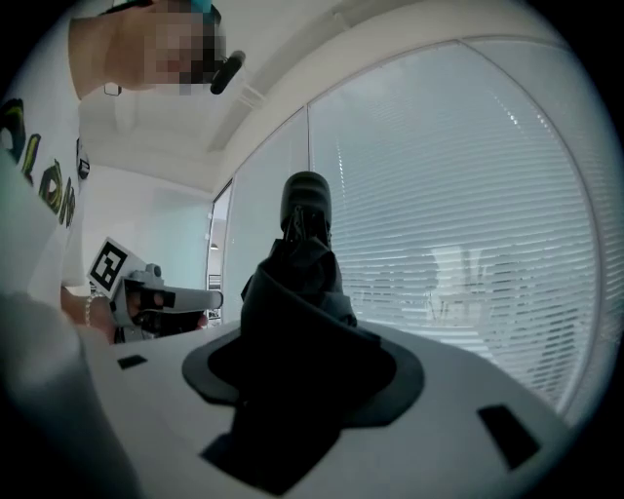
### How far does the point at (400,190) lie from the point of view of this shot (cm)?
about 43.9 centimeters

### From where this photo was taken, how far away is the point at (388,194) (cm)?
about 46.6 centimeters

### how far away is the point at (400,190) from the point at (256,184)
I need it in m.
about 1.060 meters

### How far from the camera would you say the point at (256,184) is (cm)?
about 111.4 centimeters

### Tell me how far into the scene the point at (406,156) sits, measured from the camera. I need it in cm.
about 42.5 centimeters

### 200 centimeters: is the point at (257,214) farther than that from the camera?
nope

